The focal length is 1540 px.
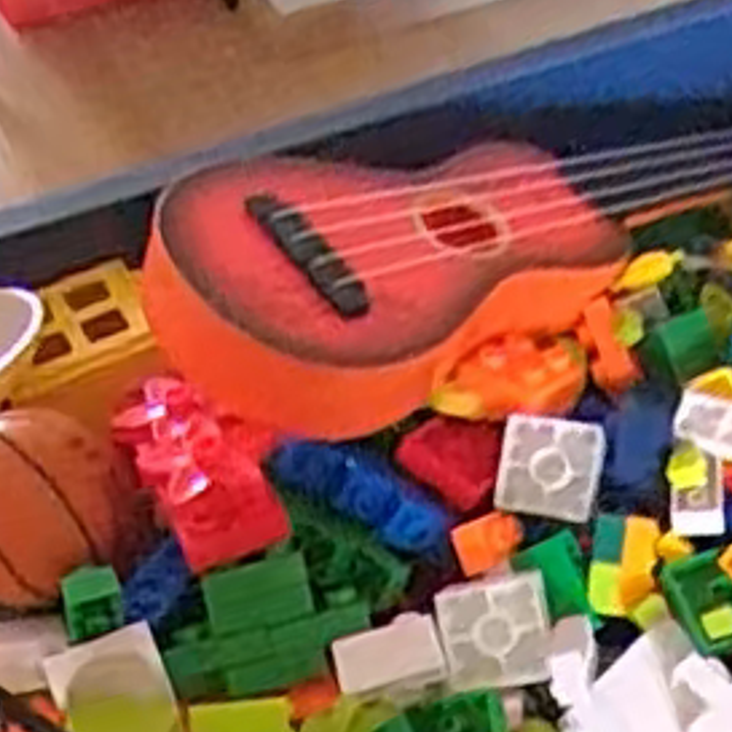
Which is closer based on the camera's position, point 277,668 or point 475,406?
point 277,668

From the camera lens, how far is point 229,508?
0.462m

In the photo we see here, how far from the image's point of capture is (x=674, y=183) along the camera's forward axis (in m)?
0.603

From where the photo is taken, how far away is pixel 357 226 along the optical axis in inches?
20.15

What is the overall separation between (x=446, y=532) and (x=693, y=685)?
93 mm

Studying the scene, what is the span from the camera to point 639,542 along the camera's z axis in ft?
1.603

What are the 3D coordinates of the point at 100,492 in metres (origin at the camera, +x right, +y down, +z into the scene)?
(-0.080, 0.038, 0.471)

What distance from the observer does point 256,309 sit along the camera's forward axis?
1.512ft

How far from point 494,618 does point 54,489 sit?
5.47 inches

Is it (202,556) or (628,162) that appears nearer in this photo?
(202,556)

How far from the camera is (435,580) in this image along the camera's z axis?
0.480 meters

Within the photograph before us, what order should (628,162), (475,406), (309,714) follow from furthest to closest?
1. (628,162)
2. (475,406)
3. (309,714)

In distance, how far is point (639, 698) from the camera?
468 millimetres

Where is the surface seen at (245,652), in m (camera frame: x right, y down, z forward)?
(-0.037, 0.087, 0.469)

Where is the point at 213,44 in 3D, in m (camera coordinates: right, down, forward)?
(-0.220, -0.468, 2.299)

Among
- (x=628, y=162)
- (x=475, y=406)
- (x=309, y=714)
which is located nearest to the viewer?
(x=309, y=714)

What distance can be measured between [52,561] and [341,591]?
0.087m

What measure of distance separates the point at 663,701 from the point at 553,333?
0.465ft

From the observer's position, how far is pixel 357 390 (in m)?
0.477

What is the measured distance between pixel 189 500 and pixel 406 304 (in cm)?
9.3

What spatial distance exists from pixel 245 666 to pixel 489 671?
0.075 metres

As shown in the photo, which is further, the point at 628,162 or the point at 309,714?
the point at 628,162

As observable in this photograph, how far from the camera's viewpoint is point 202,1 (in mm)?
2190
